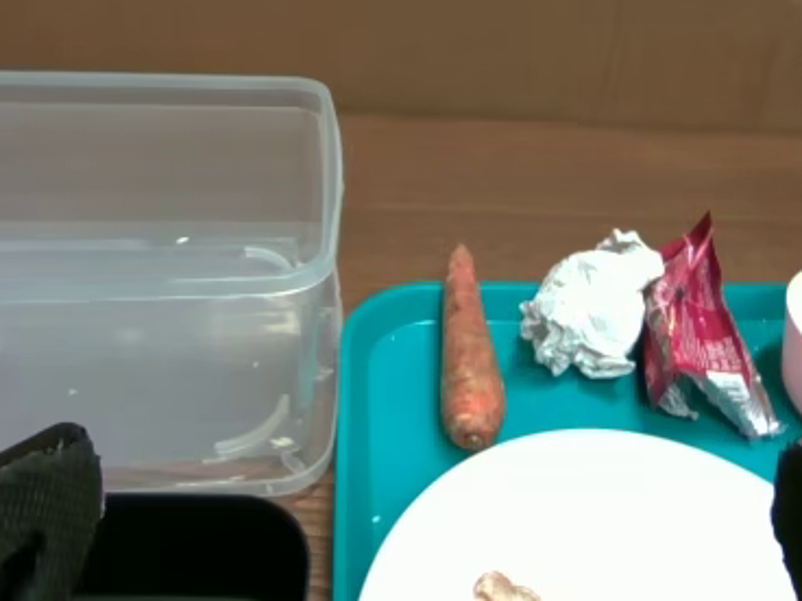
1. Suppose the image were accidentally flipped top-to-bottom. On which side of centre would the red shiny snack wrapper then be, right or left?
right
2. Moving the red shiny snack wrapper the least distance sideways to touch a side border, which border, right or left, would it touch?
right
